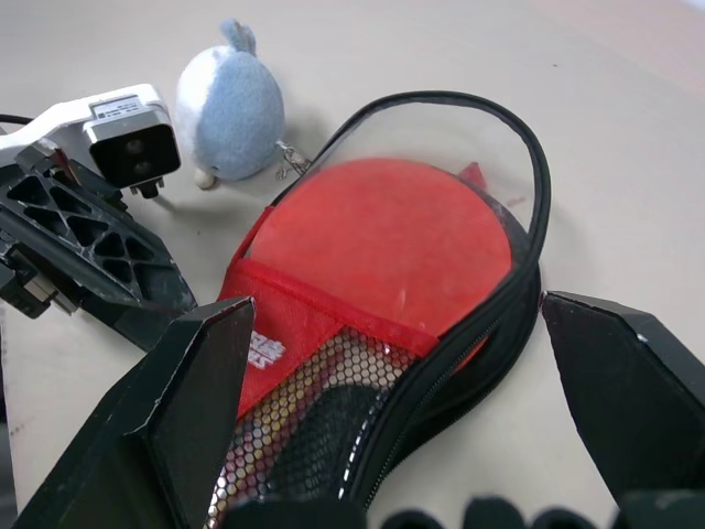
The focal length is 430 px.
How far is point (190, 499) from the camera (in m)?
0.067
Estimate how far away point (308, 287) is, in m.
0.192
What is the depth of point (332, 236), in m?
0.212
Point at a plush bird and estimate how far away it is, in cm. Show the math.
Position in the image: (228, 116)
Opposite edges: (201, 52), (254, 173)
Apparent size = sqrt((254 - 201)^2 + (173 - 52)^2) = 132 px
Physical size: about 7.4 cm
Distance from the camera = focal length * physical size / apparent size = 430 * 7.4 / 132 = 24.1 cm
